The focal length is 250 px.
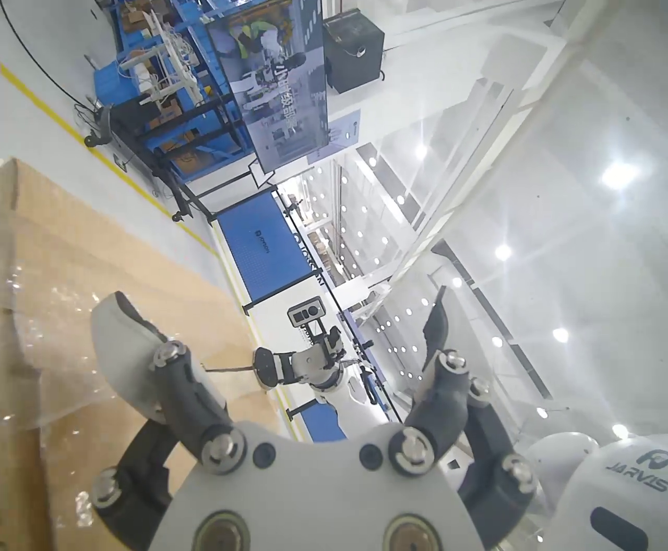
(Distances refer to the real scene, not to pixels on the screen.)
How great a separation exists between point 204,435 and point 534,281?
520.5 cm

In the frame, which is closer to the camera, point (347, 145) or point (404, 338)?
point (347, 145)

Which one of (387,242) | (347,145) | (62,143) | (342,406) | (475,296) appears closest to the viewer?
(342,406)

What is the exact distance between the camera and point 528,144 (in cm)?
361.0

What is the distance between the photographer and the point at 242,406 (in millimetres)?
258

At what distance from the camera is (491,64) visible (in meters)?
3.238

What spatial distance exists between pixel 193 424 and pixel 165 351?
24 mm

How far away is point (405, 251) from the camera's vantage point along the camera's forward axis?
5.474 m

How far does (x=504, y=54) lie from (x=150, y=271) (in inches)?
195.26

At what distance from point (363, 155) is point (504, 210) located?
2.847m

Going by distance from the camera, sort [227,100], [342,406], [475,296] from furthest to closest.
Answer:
[475,296], [227,100], [342,406]

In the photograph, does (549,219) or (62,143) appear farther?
(549,219)

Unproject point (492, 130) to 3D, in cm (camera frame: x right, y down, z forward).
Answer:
(264.4, -228.3, 363.8)

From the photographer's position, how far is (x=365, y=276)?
6147 mm

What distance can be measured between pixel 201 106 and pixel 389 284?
5230mm

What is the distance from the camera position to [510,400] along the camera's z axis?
475.4 centimetres

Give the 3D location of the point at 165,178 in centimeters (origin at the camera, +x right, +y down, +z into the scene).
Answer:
(-145.0, -95.8, 230.6)

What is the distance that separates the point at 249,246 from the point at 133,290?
3.347 m

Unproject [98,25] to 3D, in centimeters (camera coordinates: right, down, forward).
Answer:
(-268.3, -310.4, 260.5)

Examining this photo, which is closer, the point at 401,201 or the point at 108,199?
the point at 108,199

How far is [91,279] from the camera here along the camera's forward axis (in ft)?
0.436

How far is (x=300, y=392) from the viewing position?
2877 millimetres

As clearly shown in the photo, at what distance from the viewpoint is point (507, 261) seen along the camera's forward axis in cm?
421.2
